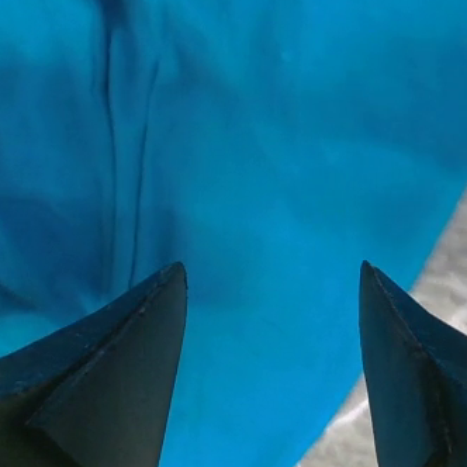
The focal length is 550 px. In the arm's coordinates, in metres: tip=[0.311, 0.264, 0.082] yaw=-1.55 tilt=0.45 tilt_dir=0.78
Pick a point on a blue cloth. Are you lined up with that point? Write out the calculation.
Blue cloth: pixel (242, 78)
Going straight down, the gripper lands at: (331, 176)
Error right in the image ≈ -0.031 m
Error up in the image ≈ 0.033 m
Image right, in the arm's axes = (cos(yaw), sin(yaw)) = (cos(-1.55), sin(-1.55)) = (0.021, -1.000)
Image up, in the arm's axes = (-sin(yaw), cos(yaw)) = (1.000, 0.021)
Move = error right × image right + error up × image up = -0.031 × (0.021, -1.000) + 0.033 × (1.000, 0.021) = (0.032, 0.032) m
Goal = tip + move = (0.311, 0.264) + (0.032, 0.032) = (0.343, 0.296) m
Length of the move = √(0.032² + 0.032²) = 0.045 m
Lined up (within 0.02 m)? 0.045 ≥ 0.02, so no
